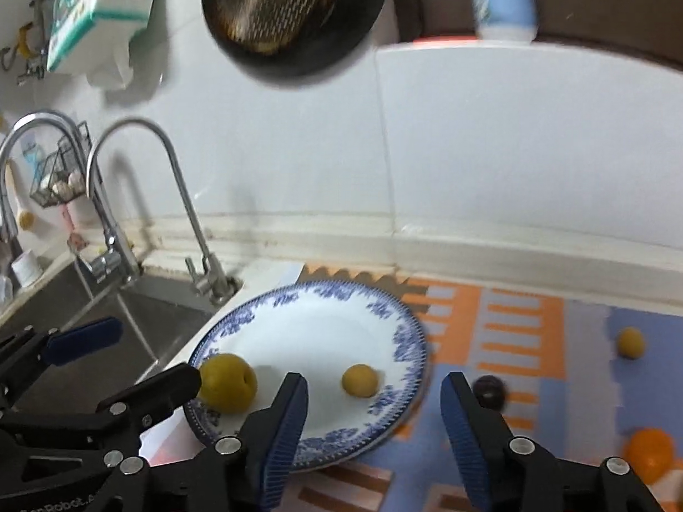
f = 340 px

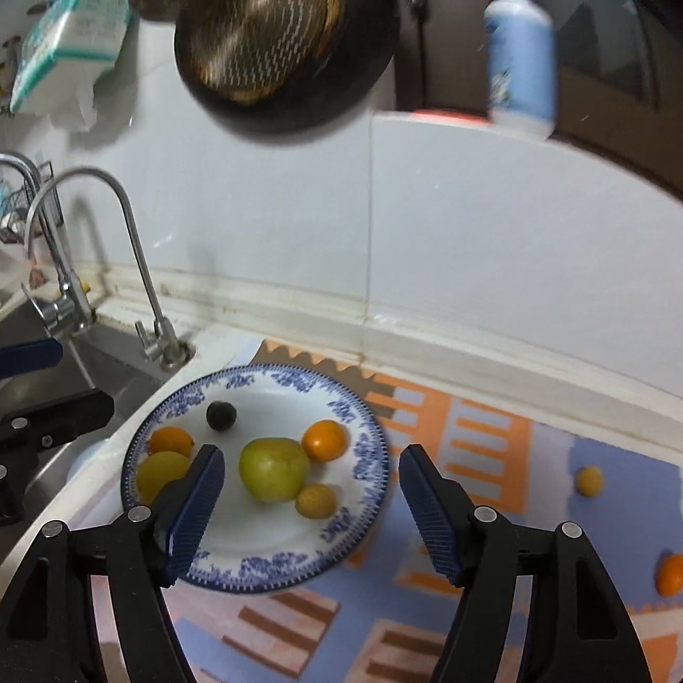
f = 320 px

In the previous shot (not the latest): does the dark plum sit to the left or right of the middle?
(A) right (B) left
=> A
